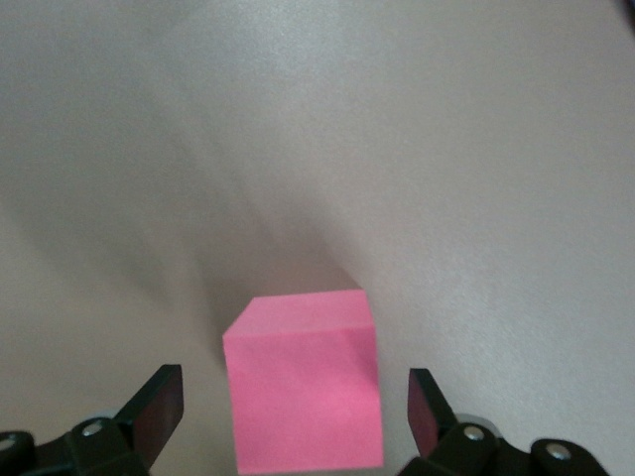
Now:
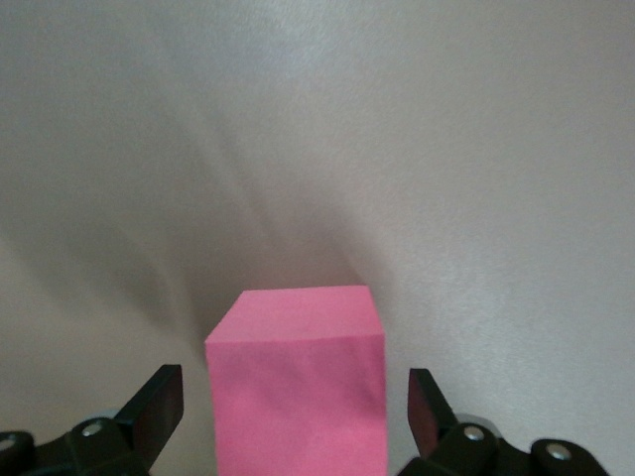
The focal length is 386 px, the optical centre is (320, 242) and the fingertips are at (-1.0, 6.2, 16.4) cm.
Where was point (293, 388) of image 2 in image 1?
[298, 374]
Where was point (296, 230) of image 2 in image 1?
[297, 242]
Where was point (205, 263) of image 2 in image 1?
[217, 272]
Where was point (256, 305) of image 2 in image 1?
[265, 308]
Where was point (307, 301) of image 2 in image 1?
[309, 303]
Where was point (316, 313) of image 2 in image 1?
[317, 313]
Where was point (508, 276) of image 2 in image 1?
[490, 277]
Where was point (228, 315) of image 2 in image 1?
[241, 316]
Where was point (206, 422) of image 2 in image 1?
[223, 408]
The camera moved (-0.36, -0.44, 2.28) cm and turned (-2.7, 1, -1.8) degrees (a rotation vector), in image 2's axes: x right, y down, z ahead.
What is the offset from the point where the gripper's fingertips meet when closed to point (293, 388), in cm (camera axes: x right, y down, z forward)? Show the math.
In image 1: (298, 374)
Lens distortion: small
Without the rotation = (298, 374) rotated by (2.7, -1, 1.8) degrees = (288, 353)
Disparity in y = 353 - 388 = -35 px
Pixels from centre = 353 - 242 = 111 px
Depth = (focal length * move down - pixels from centre * move ahead) / disparity = (386 * (-0.44) - 111 * 2.28) / (-35) = (-169.84 - 253.08) / (-35) = -422.92 / (-35) = 12.1 cm
Right of the camera = (x - centre x) * depth / focal length = (293 - 320) * 12.1 / 386 = -0.8 cm
Down from the camera = (y - centre y) * depth / focal length = (388 - 242) * 12.1 / 386 = 4.6 cm
Offset = (right, down, depth) - fingertips = (-0.8, 4.6, 12.1) - (-1.0, 6.2, 16.4) = (0.2, -1.6, -4.3) cm
Is that point where the fingertips would close? no
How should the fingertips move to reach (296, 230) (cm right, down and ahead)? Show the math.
In image 1: (297, 242)
Lens distortion: small
Without the rotation = (297, 242) rotated by (2.7, -1, 1.8) degrees = (290, 223)
Disparity in y = 223 - 230 = -7 px, too small to triangulate
Depth: about 17.8 cm
Right of the camera = (x - centre x) * depth / focal length = (296 - 320) * 17.8 / 386 = -1.1 cm
Down from the camera = (y - centre y) * depth / focal length = (230 - 242) * 17.8 / 386 = -0.6 cm
Offset = (right, down, depth) - fingertips = (-1.1, -0.6, 17.8) - (-1.0, 6.2, 16.4) = (-0.1, -6.8, 1.4) cm
Is that point where the fingertips would close? no
